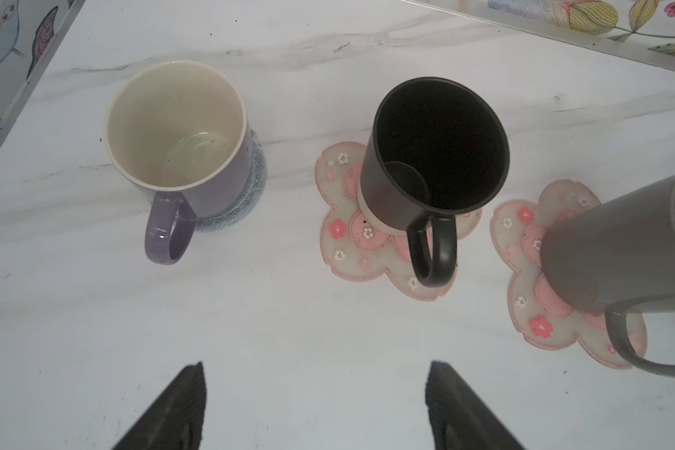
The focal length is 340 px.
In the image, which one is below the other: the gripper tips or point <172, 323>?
the gripper tips

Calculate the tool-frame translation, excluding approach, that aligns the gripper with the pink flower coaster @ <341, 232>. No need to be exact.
right by 20 mm, down by 75 mm

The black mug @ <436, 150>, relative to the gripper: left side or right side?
right

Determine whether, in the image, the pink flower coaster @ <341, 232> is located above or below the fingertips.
above

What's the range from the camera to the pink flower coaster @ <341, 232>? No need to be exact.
about 294 mm

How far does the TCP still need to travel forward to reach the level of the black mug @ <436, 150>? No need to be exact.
about 194 mm

